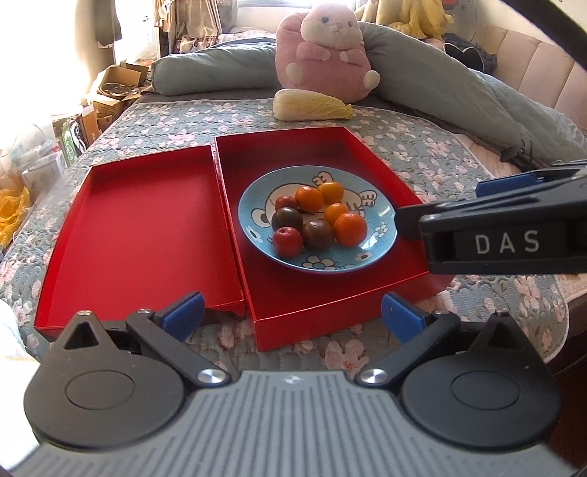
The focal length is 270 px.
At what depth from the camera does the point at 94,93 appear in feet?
4.458

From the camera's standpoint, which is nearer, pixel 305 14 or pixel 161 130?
pixel 161 130

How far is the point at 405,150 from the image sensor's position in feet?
1.833

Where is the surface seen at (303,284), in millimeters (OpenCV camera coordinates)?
(11, 49, 292)

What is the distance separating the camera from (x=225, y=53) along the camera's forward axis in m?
0.748

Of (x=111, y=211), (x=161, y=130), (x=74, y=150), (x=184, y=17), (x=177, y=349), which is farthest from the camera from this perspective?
(x=184, y=17)

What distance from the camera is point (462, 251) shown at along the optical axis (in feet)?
0.264

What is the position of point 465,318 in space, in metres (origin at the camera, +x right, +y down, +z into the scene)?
(0.209, 0.098, 0.277)

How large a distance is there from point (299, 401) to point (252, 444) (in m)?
0.016

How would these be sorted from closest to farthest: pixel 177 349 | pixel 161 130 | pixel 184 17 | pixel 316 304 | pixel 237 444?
1. pixel 237 444
2. pixel 177 349
3. pixel 316 304
4. pixel 161 130
5. pixel 184 17

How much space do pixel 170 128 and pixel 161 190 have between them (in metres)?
0.280

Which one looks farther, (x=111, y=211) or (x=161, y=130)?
(x=161, y=130)

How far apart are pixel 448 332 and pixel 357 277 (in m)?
0.227

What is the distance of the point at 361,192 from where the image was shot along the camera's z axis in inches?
15.46

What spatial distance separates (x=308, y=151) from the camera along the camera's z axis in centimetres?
47.2

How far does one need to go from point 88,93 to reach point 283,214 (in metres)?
2.080

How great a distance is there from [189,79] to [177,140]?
1.228 ft

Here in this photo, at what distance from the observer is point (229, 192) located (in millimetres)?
399

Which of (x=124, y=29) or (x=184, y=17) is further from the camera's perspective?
(x=184, y=17)

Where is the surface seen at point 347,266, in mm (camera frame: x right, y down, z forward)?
(60, 32, 304)

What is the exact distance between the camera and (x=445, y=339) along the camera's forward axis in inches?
2.91

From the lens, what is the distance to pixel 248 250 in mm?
321

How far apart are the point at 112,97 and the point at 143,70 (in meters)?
0.411
